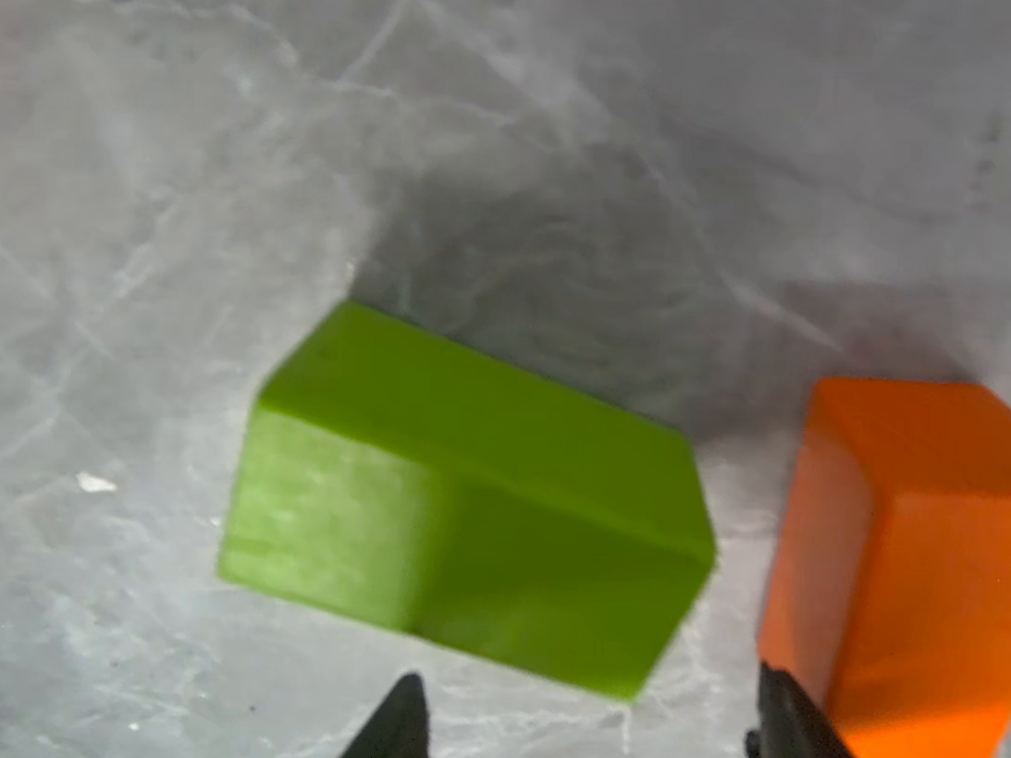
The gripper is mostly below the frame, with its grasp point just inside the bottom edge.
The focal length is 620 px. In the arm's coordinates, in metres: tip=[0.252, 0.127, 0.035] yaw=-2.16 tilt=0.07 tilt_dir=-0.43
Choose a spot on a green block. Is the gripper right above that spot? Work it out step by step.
Green block: at (459, 504)
Spot straight below the gripper: (569, 575)
Error right in the image ≈ -0.014 m
Error up in the image ≈ 0.037 m
Image right, in the arm's axes = (cos(yaw), sin(yaw)) = (cos(-2.16), sin(-2.16)) = (-0.556, -0.831)
Image up, in the arm's axes = (-sin(yaw), cos(yaw)) = (0.831, -0.556)
Move = error right × image right + error up × image up = -0.014 × (-0.556, -0.831) + 0.037 × (0.831, -0.556) = (0.039, -0.009) m
Target = tip + move = (0.252, 0.127) + (0.039, -0.009) = (0.291, 0.118) m
Distance to move = √(0.039² + (-0.009)²) = 0.040 m
Lined up (within 0.02 m)? 0.040 ≥ 0.02, so no
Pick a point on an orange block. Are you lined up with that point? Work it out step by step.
Orange block: at (940, 523)
Spot straight below the gripper: (569, 575)
Error right in the image ≈ 0.048 m
Error up in the image ≈ 0.034 m
Image right, in the arm's axes = (cos(yaw), sin(yaw)) = (cos(-2.16), sin(-2.16)) = (-0.556, -0.831)
Image up, in the arm's axes = (-sin(yaw), cos(yaw)) = (0.831, -0.556)
Move = error right × image right + error up × image up = 0.048 × (-0.556, -0.831) + 0.034 × (0.831, -0.556) = (0.002, -0.059) m
Target = tip + move = (0.252, 0.127) + (0.002, -0.059) = (0.254, 0.068) m
Distance to move = √(0.002² + (-0.059)²) = 0.059 m
Lined up (within 0.02 m)? 0.059 ≥ 0.02, so no
